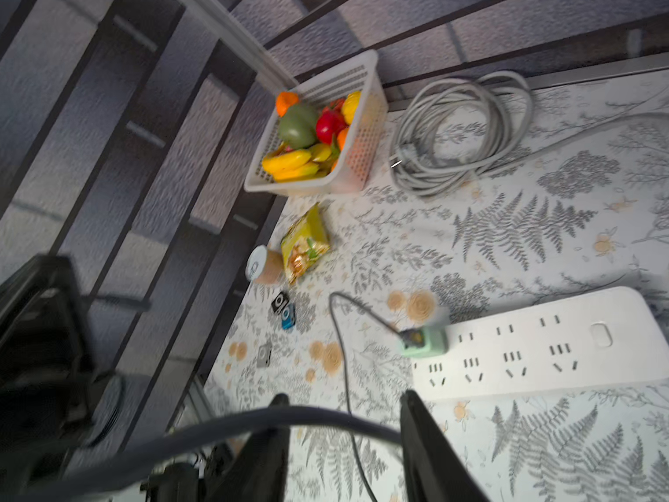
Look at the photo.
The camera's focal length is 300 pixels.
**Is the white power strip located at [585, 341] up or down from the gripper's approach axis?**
down

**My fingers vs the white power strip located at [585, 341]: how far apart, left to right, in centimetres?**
21.9 centimeters right

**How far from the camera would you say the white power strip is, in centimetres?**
26.8 centimeters

